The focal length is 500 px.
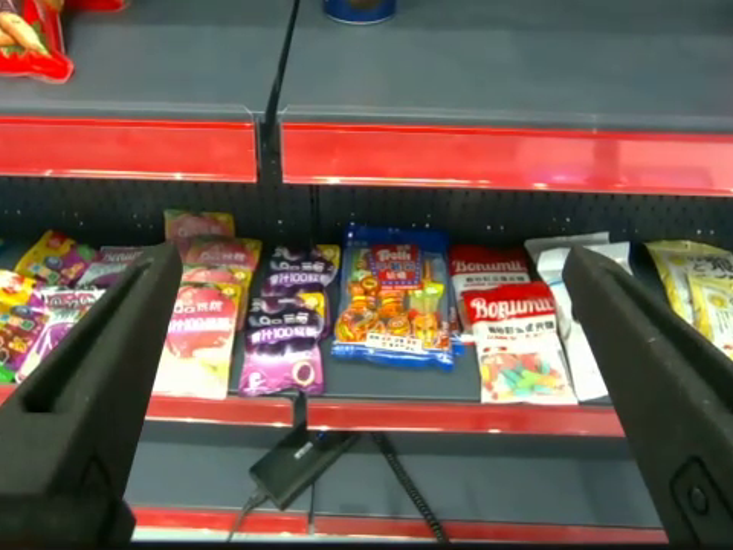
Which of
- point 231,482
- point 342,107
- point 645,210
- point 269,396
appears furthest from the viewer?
point 231,482

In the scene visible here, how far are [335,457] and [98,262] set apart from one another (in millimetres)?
547

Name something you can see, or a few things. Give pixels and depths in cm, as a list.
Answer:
- sweets (385, 298): 71.1 cm

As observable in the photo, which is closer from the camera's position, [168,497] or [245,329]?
[245,329]

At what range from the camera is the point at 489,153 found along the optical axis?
351 millimetres

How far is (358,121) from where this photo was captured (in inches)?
13.46

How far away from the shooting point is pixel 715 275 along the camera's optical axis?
0.793m

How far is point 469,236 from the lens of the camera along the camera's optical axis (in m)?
0.834

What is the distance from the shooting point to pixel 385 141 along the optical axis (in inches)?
13.64

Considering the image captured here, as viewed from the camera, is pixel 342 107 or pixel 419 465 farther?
pixel 419 465

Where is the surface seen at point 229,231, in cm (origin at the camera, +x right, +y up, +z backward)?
(-22.3, 6.9, -80.3)

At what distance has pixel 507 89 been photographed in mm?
374

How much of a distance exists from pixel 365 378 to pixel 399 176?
36.8 cm

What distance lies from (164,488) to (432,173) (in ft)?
2.792

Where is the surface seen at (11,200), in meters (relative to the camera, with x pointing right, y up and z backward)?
(-0.585, 0.122, -0.792)

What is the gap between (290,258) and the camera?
0.773 m

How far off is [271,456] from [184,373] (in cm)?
35.0

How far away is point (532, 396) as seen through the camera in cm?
66.0
